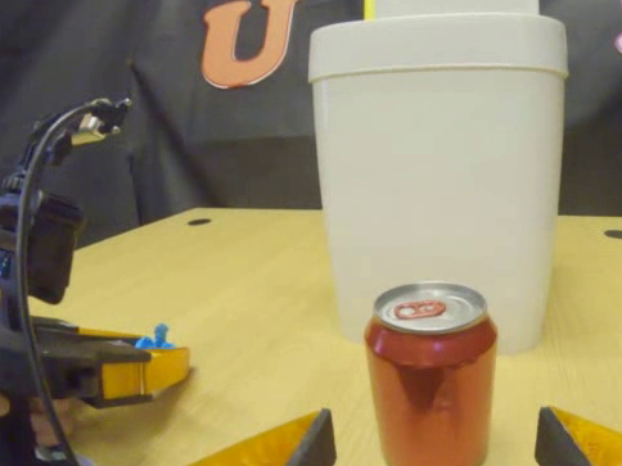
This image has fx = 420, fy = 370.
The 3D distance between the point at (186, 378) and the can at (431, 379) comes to 237 millimetres.
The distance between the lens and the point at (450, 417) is 161 millimetres.
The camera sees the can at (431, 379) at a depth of 157 millimetres.
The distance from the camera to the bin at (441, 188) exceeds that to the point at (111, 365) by 56 millimetres.
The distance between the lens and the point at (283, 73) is 922 millimetres.
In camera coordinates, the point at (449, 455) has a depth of 168 millimetres.
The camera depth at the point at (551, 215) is 259 millimetres.
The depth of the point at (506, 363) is 281 millimetres.
